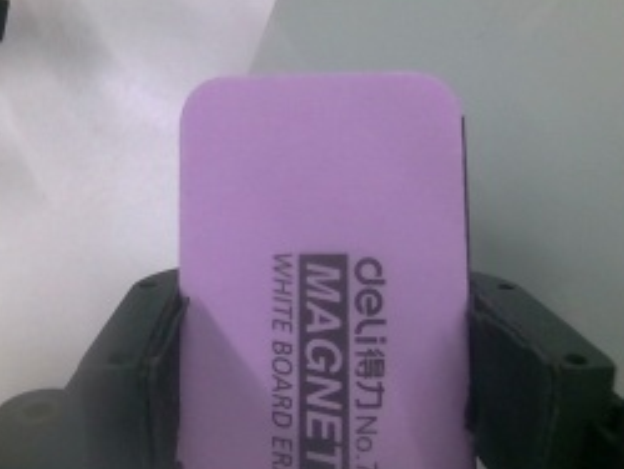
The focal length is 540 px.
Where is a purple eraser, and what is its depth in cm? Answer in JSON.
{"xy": [328, 457], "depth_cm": 7.9}
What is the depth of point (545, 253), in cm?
12.9
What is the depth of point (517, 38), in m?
0.13
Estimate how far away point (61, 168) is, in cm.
24.1
